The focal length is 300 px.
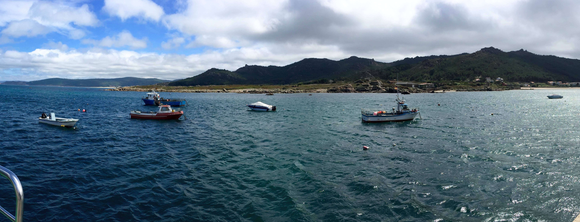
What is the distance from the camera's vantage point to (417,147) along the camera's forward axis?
28.6m

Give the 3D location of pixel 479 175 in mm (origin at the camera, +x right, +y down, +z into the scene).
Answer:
(12449, 4225, 20345)

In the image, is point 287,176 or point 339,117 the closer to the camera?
point 287,176

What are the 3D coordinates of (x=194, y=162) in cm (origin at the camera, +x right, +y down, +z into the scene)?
(-732, 395, 2282)

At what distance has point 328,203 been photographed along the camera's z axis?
51.6ft

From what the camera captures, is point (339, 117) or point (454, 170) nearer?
point (454, 170)

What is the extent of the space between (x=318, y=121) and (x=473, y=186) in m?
31.0

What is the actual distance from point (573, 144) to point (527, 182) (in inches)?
683

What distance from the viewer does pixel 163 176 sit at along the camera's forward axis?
1940 cm

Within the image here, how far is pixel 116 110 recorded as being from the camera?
6475cm

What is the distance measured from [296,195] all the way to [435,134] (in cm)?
2564

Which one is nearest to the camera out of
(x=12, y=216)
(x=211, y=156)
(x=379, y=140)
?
(x=12, y=216)

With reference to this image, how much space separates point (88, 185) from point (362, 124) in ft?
116

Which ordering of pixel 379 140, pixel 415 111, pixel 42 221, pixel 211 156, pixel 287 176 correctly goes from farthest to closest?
pixel 415 111
pixel 379 140
pixel 211 156
pixel 287 176
pixel 42 221

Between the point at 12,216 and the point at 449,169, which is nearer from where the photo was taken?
the point at 12,216

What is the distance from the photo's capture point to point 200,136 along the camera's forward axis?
1343 inches

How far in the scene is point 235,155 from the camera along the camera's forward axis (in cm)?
2514

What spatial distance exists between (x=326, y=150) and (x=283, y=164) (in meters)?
6.07

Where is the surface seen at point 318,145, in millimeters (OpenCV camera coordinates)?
(2767, 3342, 29717)

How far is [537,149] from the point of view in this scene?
28.2 meters

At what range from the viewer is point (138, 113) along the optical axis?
4796cm

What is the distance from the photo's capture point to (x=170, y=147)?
2822 centimetres

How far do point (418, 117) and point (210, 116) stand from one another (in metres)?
37.2
